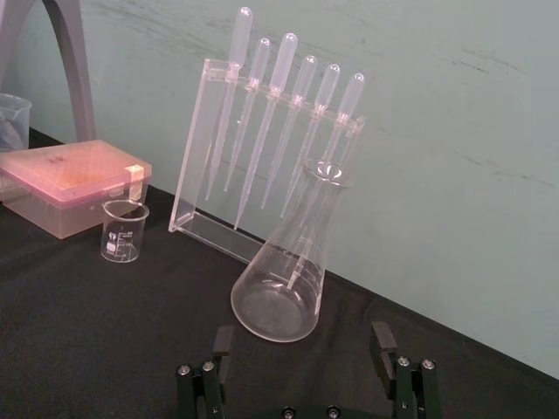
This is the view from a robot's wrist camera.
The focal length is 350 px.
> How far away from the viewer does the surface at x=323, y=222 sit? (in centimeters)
Roughly 28.3 cm.
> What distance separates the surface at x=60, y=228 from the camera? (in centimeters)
Roughly 31.8 cm.
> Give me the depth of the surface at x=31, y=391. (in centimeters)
Roughly 20.6 cm.
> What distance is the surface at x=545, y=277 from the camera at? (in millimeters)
Roughly 578 mm.
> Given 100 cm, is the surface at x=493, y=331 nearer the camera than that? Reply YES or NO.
YES.
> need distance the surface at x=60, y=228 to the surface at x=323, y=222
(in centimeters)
Roughly 24.3 cm.
